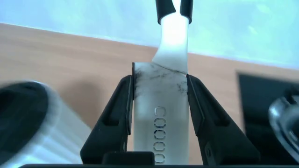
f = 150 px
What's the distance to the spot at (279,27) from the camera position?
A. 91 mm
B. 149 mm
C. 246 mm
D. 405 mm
D
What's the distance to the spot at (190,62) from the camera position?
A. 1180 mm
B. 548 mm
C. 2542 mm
B
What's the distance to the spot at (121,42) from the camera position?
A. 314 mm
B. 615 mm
B
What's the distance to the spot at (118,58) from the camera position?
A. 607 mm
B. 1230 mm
A
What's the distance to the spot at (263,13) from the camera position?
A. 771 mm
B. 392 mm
B
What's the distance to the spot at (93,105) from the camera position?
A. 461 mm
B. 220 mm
A
